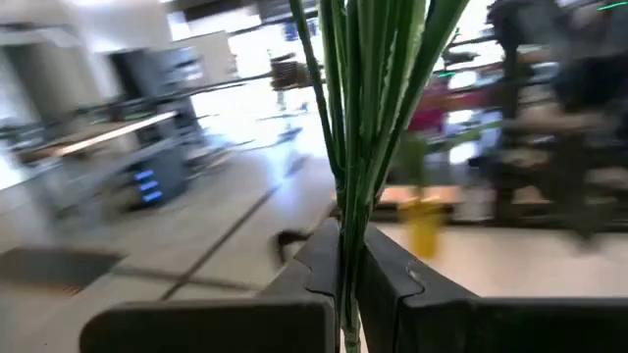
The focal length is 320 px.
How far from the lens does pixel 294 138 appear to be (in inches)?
187.00

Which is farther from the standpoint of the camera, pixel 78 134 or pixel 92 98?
pixel 92 98

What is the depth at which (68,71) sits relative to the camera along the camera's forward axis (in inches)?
132.55

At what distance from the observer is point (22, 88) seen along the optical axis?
3162mm

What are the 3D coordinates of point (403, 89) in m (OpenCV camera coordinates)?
(0.022, -0.023, 0.080)

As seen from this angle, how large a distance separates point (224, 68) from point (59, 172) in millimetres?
2241

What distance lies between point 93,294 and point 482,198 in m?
2.413

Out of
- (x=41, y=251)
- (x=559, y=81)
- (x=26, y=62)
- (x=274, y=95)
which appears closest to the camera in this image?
(x=559, y=81)

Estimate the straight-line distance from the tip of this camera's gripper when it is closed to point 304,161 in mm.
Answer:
3654

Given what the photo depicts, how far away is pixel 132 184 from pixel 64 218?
67.2 centimetres

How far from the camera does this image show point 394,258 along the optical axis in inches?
2.95

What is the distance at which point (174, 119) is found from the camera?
386.3 centimetres

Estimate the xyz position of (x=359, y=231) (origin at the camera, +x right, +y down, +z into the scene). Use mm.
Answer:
(12, 15, 92)

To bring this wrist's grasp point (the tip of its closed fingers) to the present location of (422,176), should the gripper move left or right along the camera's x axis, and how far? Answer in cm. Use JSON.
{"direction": "right", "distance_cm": 16.8}

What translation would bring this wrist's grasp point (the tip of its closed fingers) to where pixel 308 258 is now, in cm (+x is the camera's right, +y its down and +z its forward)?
(-1.2, 0.0, -3.4)

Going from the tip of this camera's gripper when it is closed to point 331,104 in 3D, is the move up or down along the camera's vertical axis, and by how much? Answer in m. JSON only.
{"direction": "up", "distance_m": 0.039}

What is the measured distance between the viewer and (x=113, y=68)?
358.4cm

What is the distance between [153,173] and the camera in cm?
318.2

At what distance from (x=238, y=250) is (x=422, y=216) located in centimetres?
191.1

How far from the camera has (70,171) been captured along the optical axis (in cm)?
290.2

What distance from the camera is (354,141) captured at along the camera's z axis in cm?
8.6

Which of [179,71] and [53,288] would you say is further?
[179,71]

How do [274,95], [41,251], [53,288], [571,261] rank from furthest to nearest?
[274,95], [41,251], [53,288], [571,261]

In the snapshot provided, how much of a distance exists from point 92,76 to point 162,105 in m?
0.749

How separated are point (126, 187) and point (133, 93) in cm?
110.0

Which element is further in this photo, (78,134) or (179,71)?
(179,71)

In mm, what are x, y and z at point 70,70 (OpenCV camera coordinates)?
(-2657, -1176, 3377)
